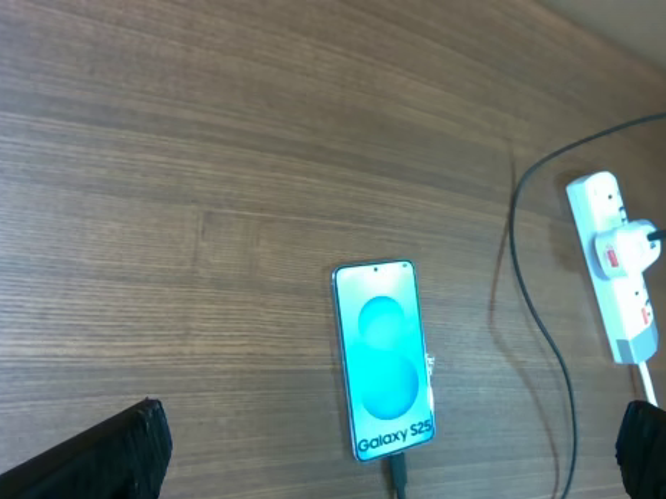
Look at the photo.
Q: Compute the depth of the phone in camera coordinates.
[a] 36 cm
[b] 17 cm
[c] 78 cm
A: a
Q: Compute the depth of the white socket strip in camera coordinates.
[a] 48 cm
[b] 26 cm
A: a
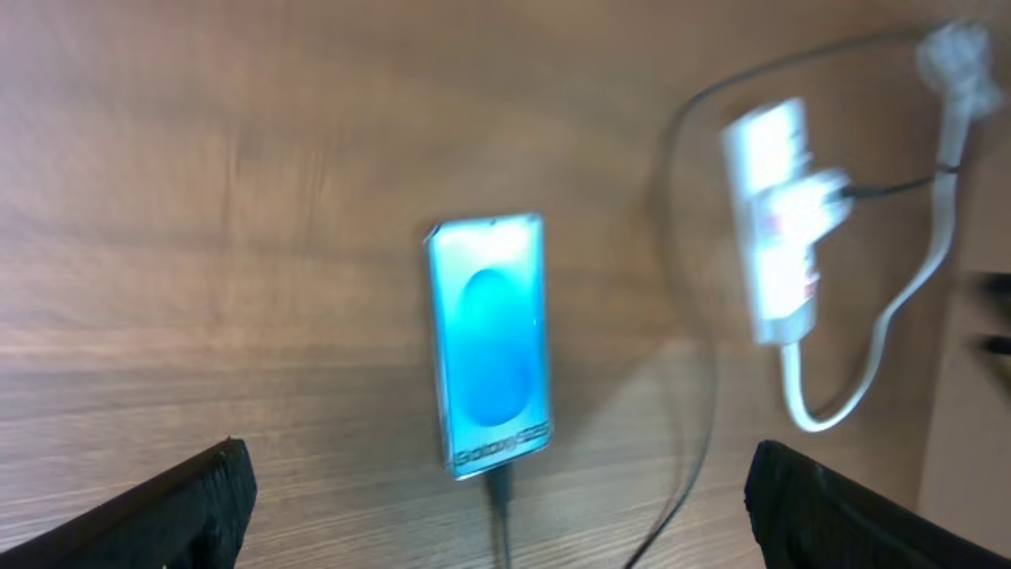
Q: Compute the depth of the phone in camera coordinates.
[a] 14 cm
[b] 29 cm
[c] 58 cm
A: b
